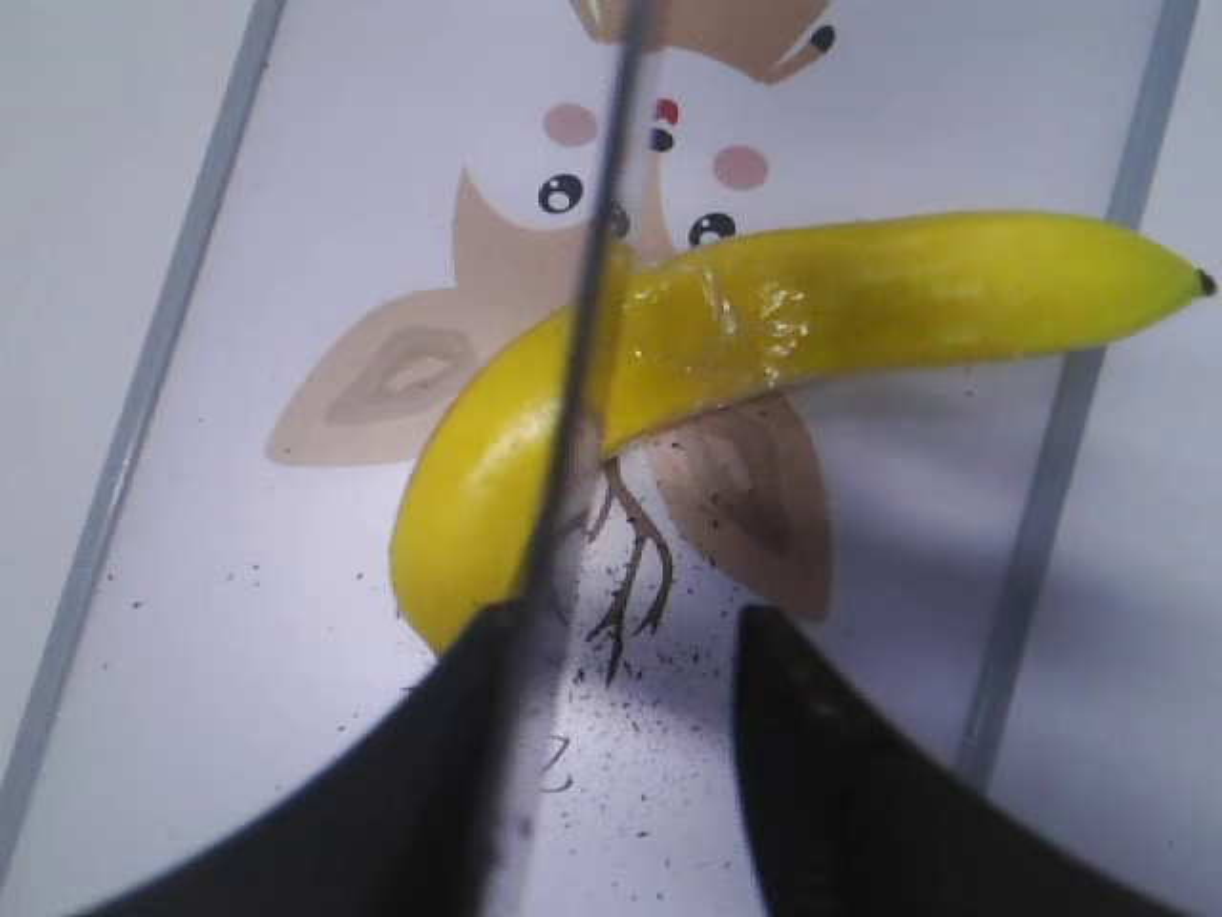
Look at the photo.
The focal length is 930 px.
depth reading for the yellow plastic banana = 190 millimetres
